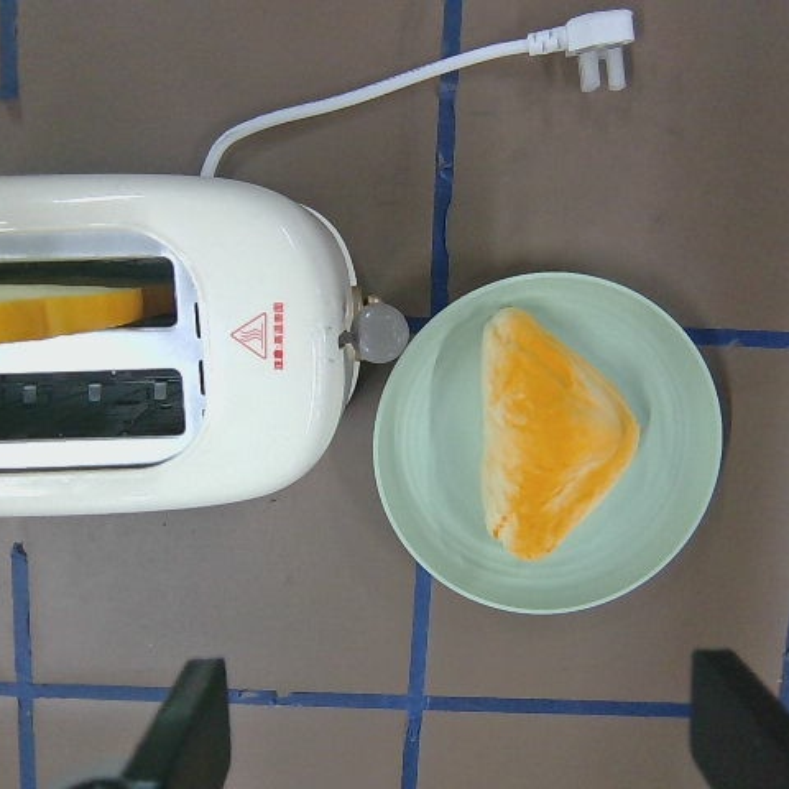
I need to center on the toaster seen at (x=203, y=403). Shift left or right?

Looks like left.

How far into the scene is the toaster, counting from the camera?

Looks like 29.2 cm.

